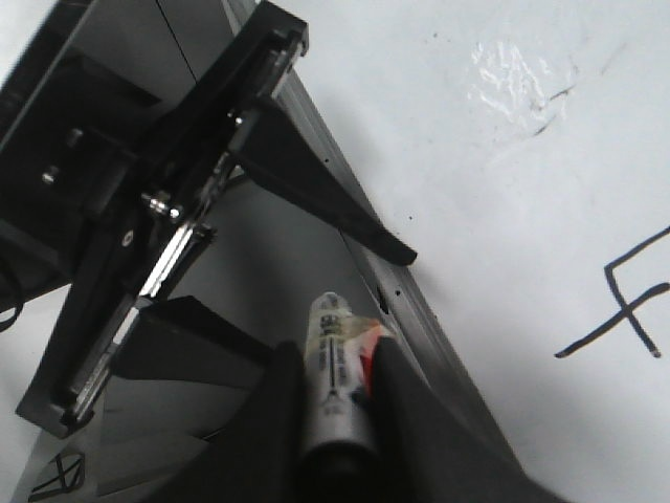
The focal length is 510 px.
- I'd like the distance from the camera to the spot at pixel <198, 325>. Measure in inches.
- Around 7 in.
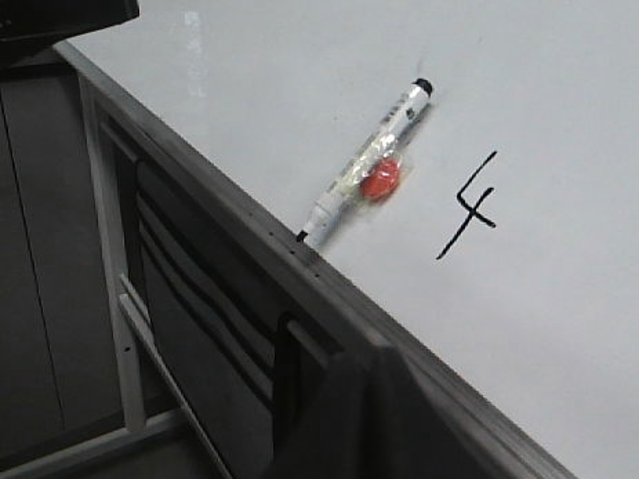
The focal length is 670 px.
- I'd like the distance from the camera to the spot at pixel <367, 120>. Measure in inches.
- Around 18 in.
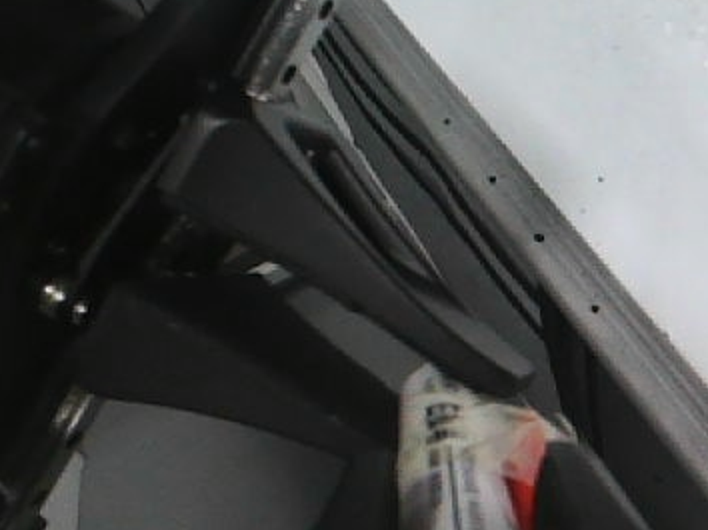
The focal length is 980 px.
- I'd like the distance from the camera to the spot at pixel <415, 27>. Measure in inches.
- Around 14 in.
